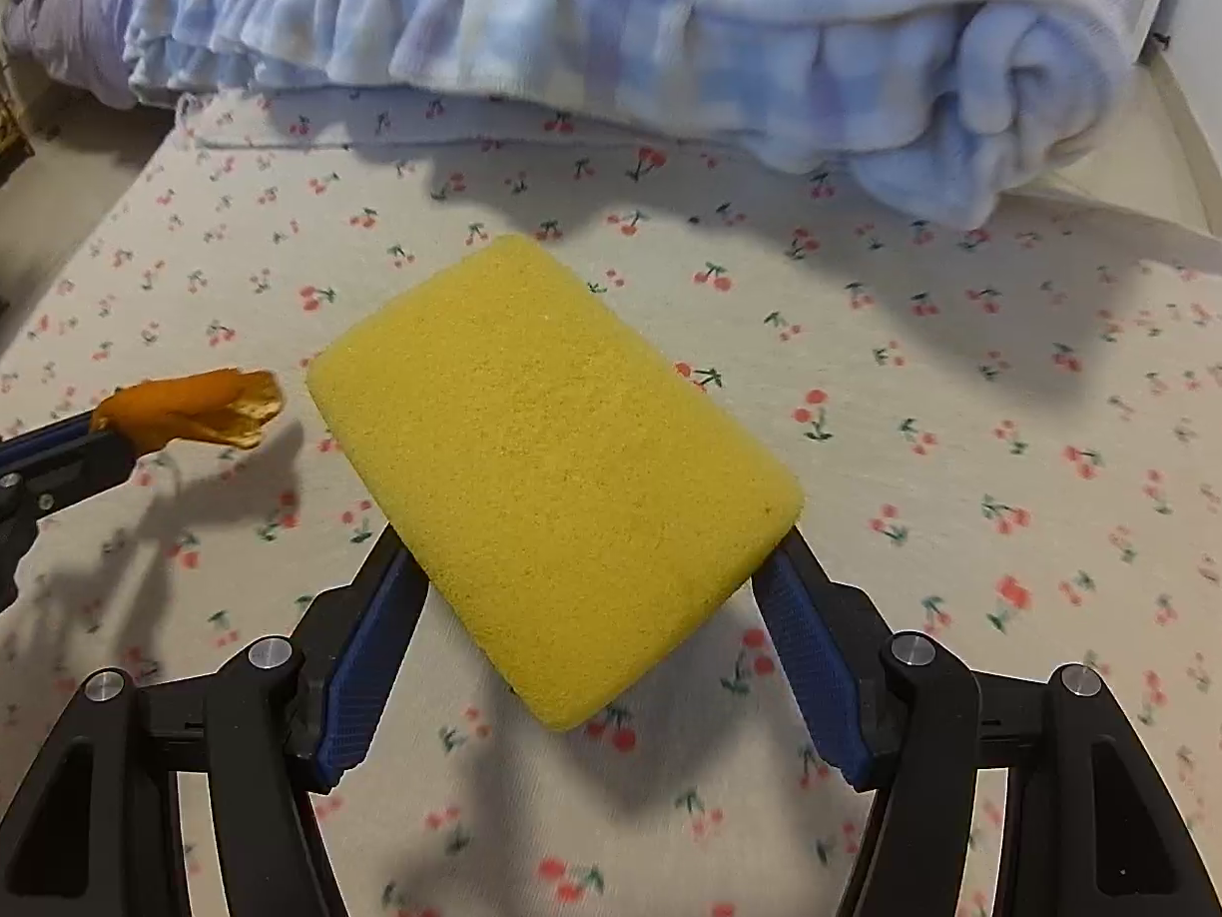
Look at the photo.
Suppose someone exchanges the positions of the peel and the yellow sponge; where would the peel sit relative to the yellow sponge in the photo, left or right?
right
In a left-right flipped copy of this picture, which side would the yellow sponge be on relative to the peel, right or left?
left
